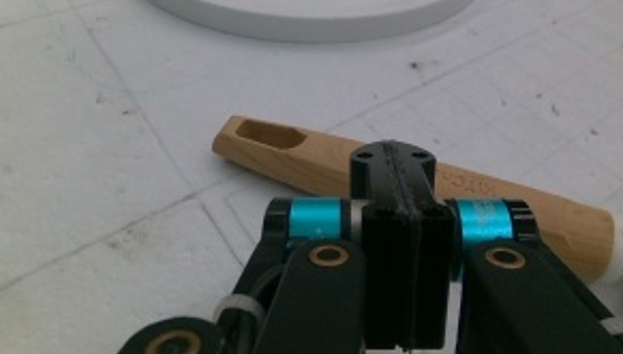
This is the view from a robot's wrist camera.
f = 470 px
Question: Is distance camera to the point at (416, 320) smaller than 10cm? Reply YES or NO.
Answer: YES

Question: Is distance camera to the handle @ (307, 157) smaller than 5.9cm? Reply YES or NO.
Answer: NO

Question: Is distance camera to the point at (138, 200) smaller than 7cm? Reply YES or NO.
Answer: NO

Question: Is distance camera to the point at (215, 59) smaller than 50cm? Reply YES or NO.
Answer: YES

